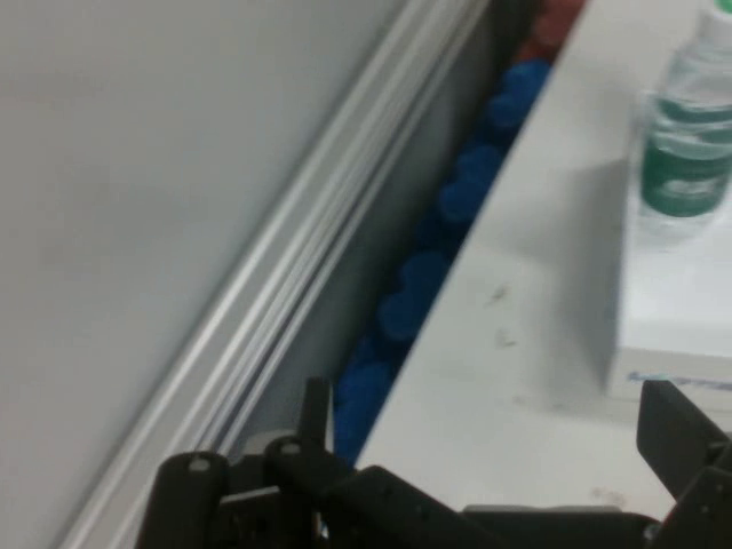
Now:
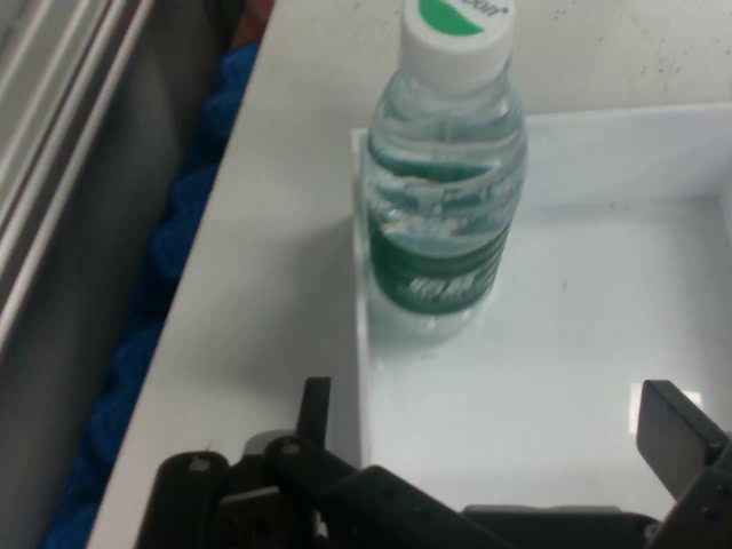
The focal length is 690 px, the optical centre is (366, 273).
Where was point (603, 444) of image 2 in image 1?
out of view
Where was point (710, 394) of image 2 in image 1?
out of view
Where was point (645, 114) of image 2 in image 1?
out of view
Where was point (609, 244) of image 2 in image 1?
out of view
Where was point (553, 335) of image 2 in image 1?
out of view
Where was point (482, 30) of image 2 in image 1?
out of view
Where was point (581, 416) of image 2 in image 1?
out of view
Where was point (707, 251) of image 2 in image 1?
out of view
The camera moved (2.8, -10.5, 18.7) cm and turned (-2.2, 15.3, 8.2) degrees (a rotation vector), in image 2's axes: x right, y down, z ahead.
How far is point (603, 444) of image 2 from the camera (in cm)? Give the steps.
Same point in image 1: out of view, so can't triangulate
Depth ≈ 33.1 cm
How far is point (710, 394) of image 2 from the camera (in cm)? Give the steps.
Same point in image 1: out of view, so can't triangulate
Depth ≈ 34.0 cm
